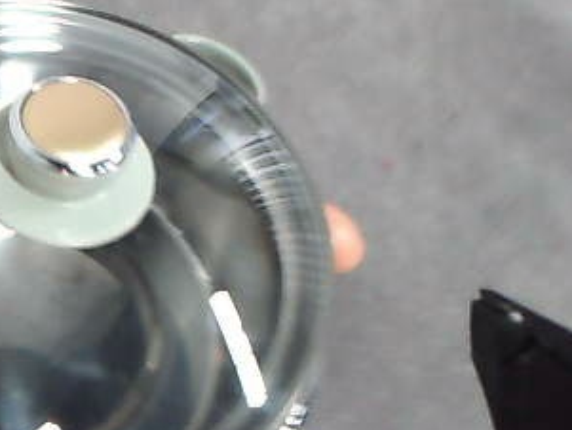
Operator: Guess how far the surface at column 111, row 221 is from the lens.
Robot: 30.5 cm
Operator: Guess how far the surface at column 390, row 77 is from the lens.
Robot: 67.3 cm
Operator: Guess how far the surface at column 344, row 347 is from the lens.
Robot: 52.1 cm
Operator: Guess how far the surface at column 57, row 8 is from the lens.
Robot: 39.3 cm
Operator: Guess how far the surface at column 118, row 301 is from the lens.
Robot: 46.6 cm
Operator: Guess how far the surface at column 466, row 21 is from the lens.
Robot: 74.6 cm
